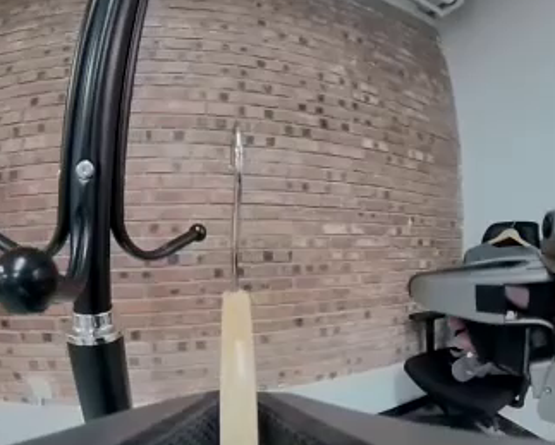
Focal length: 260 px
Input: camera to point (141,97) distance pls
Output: 35.5 inches
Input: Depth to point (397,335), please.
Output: 52.4 inches
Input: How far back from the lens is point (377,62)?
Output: 54.5 inches
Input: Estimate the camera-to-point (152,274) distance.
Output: 34.8 inches
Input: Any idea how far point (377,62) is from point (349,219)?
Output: 36.7 inches
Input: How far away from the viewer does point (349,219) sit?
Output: 48.4 inches
